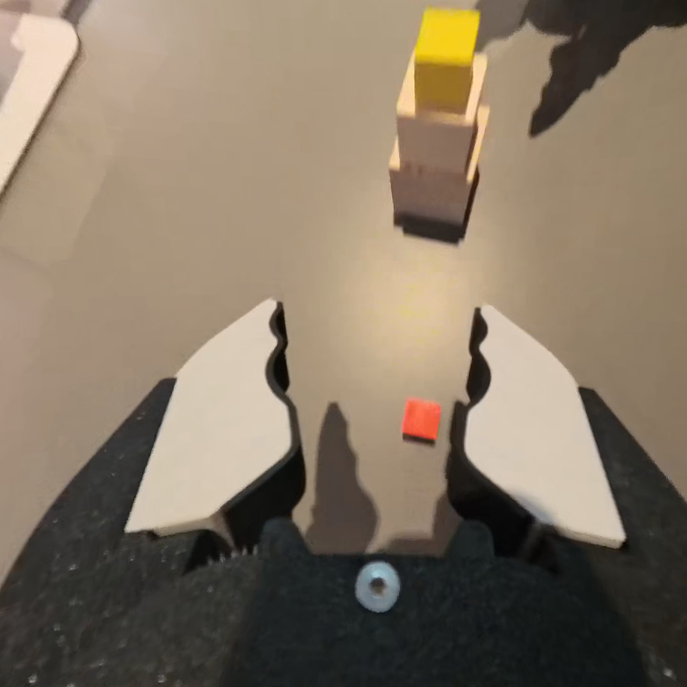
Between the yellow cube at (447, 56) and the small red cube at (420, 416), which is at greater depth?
I think the small red cube.

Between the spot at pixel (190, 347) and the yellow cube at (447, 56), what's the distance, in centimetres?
My estimate is 23.1 cm.

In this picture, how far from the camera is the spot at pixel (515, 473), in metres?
The depth is 0.067 m.

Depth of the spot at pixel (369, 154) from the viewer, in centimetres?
27.6 cm or so.

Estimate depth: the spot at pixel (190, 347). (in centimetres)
It's roughly 27.4 cm from the lens.

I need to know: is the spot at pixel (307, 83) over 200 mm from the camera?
yes

